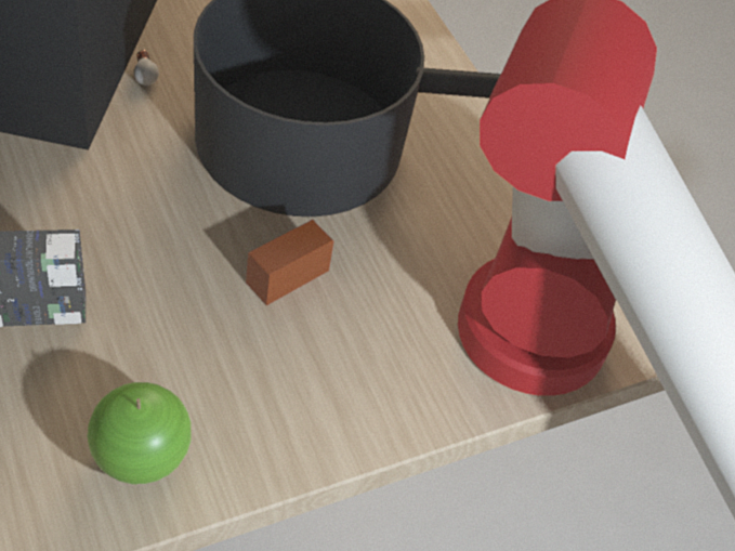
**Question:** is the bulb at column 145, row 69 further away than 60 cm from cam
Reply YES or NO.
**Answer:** YES

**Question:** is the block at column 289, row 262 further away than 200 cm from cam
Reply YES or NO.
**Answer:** NO

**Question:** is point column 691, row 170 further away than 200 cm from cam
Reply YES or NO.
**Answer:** YES

